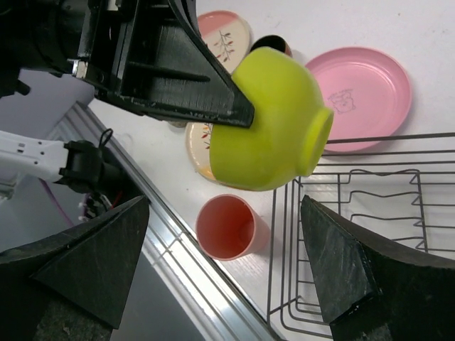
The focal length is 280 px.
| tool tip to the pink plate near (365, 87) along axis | 0.342 meters. |
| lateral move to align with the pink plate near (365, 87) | 0.235 meters right. |
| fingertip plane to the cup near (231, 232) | 0.134 meters. |
